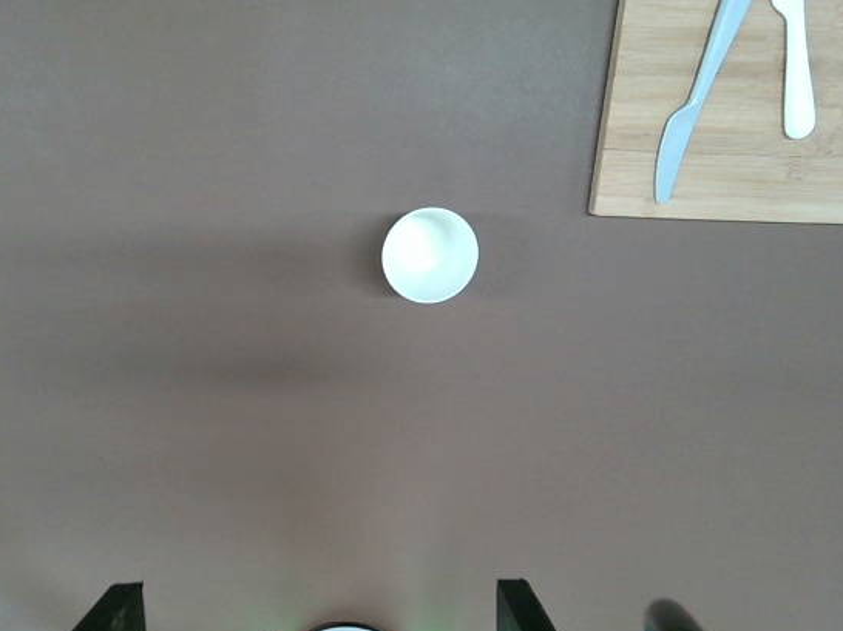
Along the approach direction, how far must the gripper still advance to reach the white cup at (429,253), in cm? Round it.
Approx. 40 cm.
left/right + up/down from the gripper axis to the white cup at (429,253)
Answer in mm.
Move 79 mm right and 124 mm up.
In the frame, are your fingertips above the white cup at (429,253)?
No.
